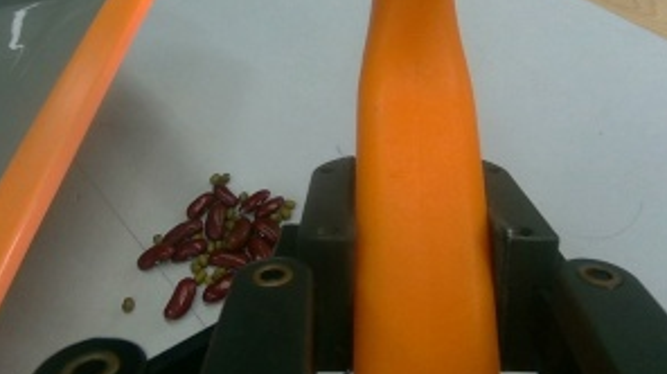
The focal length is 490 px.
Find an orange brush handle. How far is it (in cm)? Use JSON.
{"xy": [427, 343], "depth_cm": 7.3}
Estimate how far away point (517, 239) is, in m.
0.08
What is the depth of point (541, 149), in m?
0.24
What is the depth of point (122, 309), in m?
0.19
